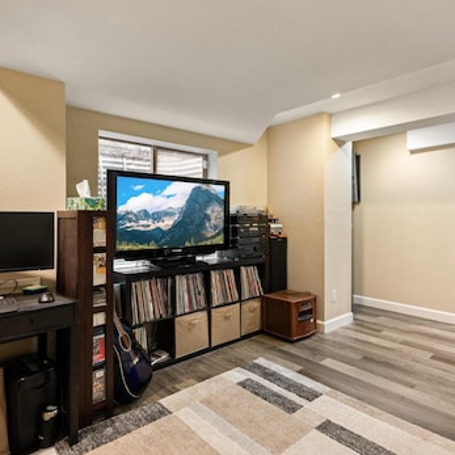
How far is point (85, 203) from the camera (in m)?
2.07
